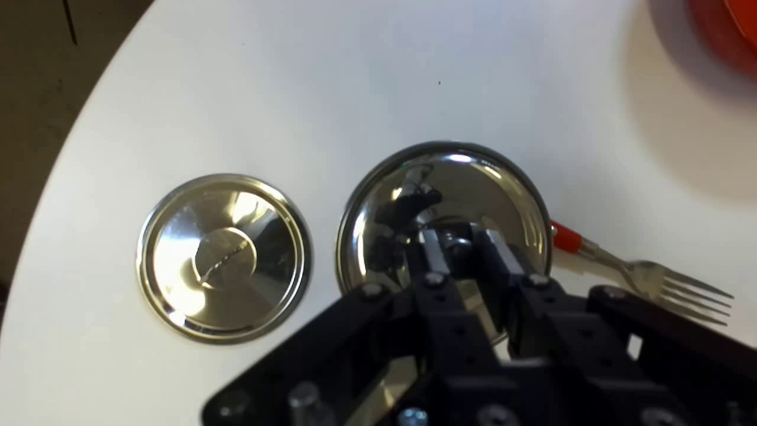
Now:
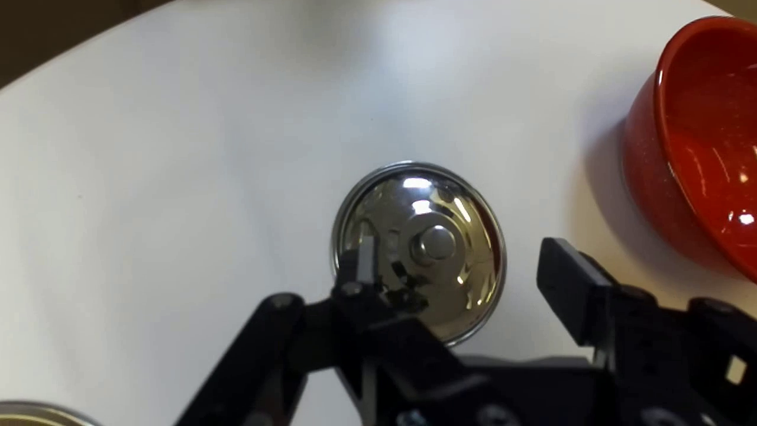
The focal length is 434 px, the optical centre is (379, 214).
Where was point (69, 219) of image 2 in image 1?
[239, 60]
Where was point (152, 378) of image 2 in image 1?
[305, 164]
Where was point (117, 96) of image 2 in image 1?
out of view
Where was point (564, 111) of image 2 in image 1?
out of view
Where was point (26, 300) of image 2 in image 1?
[224, 114]
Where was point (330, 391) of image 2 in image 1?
hidden
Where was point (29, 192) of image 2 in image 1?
[211, 42]
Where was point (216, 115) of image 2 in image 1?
out of view
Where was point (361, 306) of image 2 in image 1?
on the gripper
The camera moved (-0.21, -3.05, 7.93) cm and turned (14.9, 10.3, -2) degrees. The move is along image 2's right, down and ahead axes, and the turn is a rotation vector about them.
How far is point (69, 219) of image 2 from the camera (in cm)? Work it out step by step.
Match in image 1: (239, 60)
Lens distortion: small
Corrected for the turn = (239, 60) rotated by (-14.9, -10.3, 2) degrees = (161, 166)
Parallax in x = 161 - 69 = 92 px
Pixels from centre = 161 - 379 = -218 px
Depth = (focal length * move right - pixels from centre * move ahead) / parallax = (434 * (-0.21) - (-218) * 7.93) / 92 = (-91.14 - (-1728.74)) / 92 = 1637.6 / 92 = 17.8 cm
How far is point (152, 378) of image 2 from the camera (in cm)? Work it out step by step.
Match in image 1: (305, 164)
Lens distortion: small
Corrected for the turn = (305, 164) rotated by (-14.9, -10.3, 2) degrees = (220, 274)
Parallax in y = 274 - 378 = -104 px
Pixels from centre = 274 - 214 = 60 px
Depth = (focal length * move down - pixels from centre * move ahead) / parallax = (434 * (-3.05) - 60 * 7.93) / (-104) = (-1323.7 - 475.8) / (-104) = -1799.5 / (-104) = 17.3 cm
